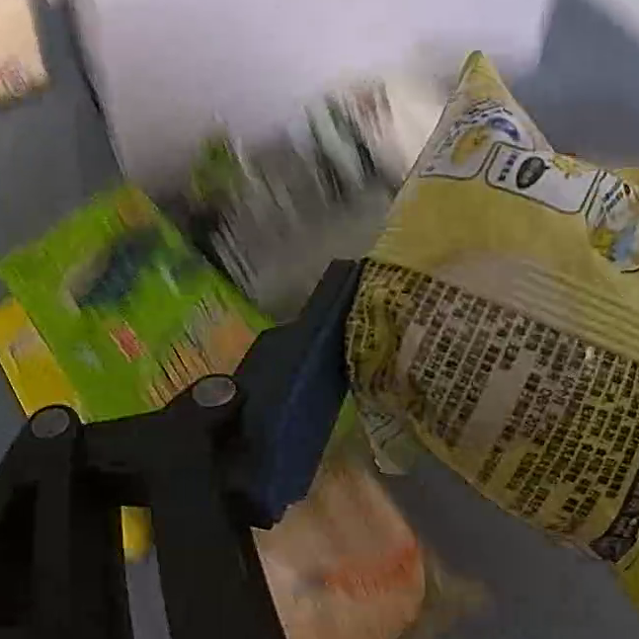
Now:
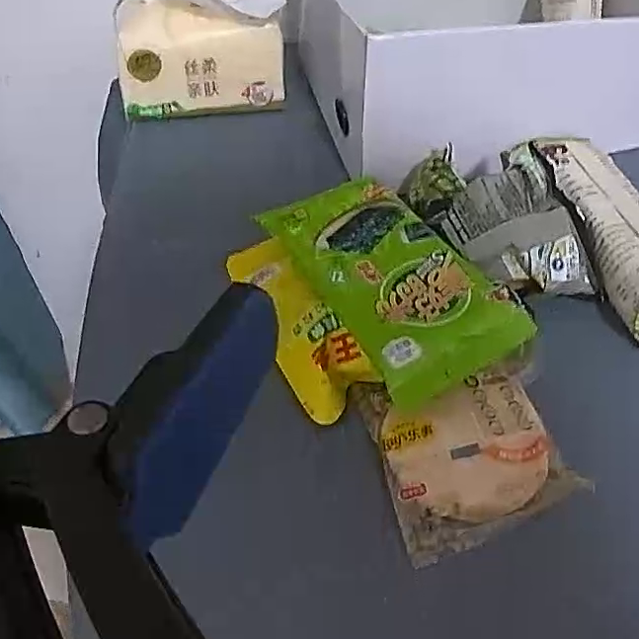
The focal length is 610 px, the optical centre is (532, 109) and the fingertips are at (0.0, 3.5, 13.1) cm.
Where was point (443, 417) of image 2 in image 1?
[266, 536]
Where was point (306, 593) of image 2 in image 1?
out of view
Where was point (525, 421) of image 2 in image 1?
[379, 525]
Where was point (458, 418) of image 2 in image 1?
[291, 539]
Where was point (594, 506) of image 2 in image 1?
[490, 631]
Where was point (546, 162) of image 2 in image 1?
[354, 127]
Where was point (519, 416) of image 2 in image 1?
[370, 520]
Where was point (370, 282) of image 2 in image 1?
[127, 355]
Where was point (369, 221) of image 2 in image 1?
[123, 257]
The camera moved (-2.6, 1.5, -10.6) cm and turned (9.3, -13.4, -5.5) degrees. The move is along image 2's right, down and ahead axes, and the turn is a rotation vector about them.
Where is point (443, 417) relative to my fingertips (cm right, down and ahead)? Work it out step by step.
Same point in image 1: (266, 536)
Lens distortion: too large to triangulate
Depth ≈ 24.4 cm
Right of the camera ≈ -4.0 cm
Down from the camera ≈ 13.7 cm
From the fingertips = (right, down, depth) - fingertips = (-4.0, 13.7, 24.4) - (0.0, 3.5, 13.1) = (-4.0, 10.2, 11.3) cm
Between the fingers? no
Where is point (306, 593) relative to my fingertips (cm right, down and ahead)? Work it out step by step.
Same point in image 1: out of view, so can't triangulate
Depth ≈ 17.3 cm
Right of the camera ≈ -9.0 cm
Down from the camera ≈ 19.3 cm
From the fingertips = (right, down, depth) - fingertips = (-9.0, 19.3, 17.3) - (0.0, 3.5, 13.1) = (-9.0, 15.8, 4.2) cm
Between the fingers? no
